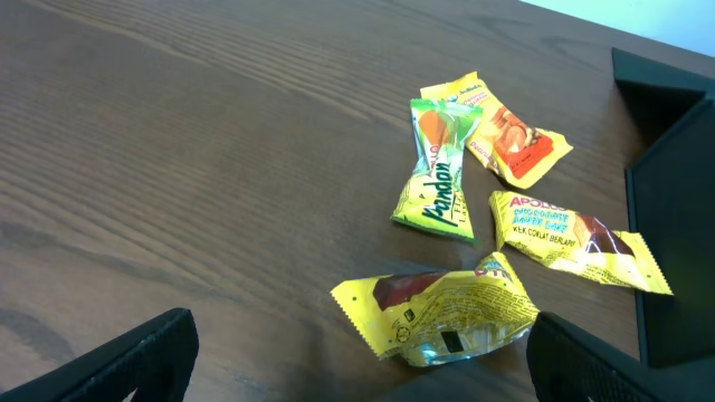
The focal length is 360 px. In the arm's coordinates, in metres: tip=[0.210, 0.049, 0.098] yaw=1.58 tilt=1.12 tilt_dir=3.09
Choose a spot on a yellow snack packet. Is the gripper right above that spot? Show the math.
Yellow snack packet: at (438, 317)
Spot straight below the gripper: (327, 401)
Gap right in the picture ≈ 0.051 m
Gap up in the picture ≈ 0.034 m
Picture right, in the arm's axes = (cos(yaw), sin(yaw)) = (cos(1.58), sin(1.58)) = (-0.009, 1.000)
Picture up, in the arm's axes = (-sin(yaw), cos(yaw)) = (-1.000, -0.009)
Move = gap right × picture right + gap up × picture up = 0.051 × (-0.009, 1.000) + 0.034 × (-1.000, -0.009) = (-0.034, 0.051) m
Target = tip + move = (0.210, 0.049) + (-0.034, 0.051) = (0.176, 0.100) m
Distance to move = √((-0.034)² + 0.051²) = 0.061 m
Lined up (within 0.02 m)? 0.061 ≥ 0.02, so no
